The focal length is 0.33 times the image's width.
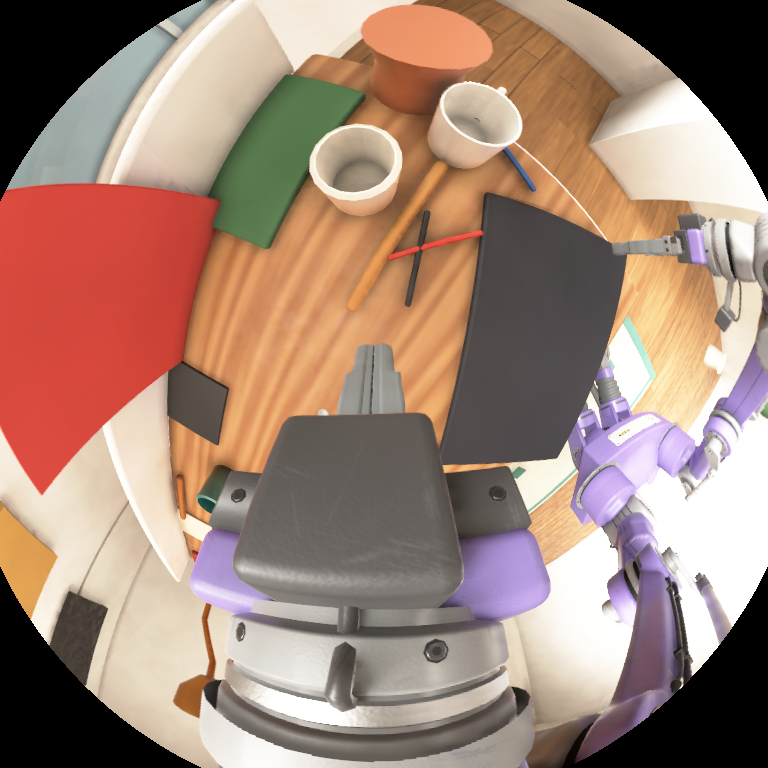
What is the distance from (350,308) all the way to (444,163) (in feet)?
0.75

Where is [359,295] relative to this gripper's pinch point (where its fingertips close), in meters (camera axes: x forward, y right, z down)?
(0.143, -0.025, -0.093)

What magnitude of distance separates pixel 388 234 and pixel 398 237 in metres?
0.01

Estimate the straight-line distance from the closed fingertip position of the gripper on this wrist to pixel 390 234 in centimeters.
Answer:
19.5

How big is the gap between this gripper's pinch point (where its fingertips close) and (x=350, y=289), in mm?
193

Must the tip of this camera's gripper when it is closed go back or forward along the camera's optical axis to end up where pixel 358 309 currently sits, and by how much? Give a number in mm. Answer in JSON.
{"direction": "forward", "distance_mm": 169}

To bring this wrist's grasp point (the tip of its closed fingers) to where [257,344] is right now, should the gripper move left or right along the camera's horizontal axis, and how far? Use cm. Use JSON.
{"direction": "left", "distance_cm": 18.7}

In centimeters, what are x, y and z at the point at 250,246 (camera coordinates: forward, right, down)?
(28.6, -18.5, -19.0)

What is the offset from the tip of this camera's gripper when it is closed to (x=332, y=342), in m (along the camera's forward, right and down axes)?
(0.191, -0.068, -0.041)

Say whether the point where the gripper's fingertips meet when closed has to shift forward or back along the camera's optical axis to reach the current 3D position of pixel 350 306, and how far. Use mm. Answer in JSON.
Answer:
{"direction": "forward", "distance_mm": 149}

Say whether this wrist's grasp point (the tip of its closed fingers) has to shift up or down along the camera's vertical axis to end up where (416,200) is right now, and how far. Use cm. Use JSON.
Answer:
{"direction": "up", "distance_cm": 20.3}

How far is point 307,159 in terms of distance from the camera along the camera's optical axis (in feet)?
0.72

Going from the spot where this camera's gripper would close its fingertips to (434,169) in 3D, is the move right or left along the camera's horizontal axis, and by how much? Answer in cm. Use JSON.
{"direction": "right", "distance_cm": 6.8}

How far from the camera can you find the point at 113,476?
0.86 metres

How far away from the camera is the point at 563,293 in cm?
30.6

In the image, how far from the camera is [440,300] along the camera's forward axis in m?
0.33

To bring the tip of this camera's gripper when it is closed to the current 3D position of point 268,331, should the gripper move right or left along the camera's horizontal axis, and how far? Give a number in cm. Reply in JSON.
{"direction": "left", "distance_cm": 16.4}

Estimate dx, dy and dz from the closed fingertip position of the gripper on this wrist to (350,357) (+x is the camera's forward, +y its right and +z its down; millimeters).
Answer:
(202, -43, -20)

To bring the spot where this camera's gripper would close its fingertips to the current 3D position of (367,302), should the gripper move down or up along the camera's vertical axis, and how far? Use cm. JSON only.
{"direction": "up", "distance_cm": 9.1}
